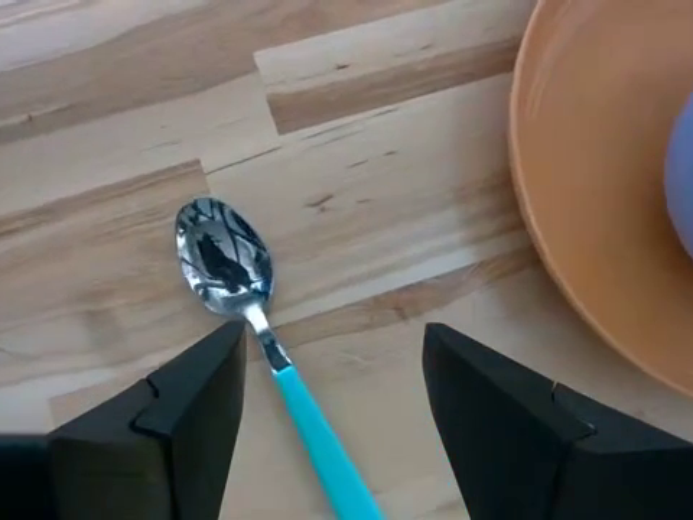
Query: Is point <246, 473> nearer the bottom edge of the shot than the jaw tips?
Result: Yes.
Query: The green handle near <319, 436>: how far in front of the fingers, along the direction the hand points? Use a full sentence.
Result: In the gripper's forward direction, the gap from the tips to the green handle near <319, 436> measures 7.7 centimetres.
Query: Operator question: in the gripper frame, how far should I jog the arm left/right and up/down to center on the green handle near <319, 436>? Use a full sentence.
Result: The sideways and vertical offset from the gripper's axis to the green handle near <319, 436> is 0.2 centimetres left and 9.2 centimetres down.
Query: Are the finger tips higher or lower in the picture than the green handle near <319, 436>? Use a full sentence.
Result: The finger tips are higher in the picture.
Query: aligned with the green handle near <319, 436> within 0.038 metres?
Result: No
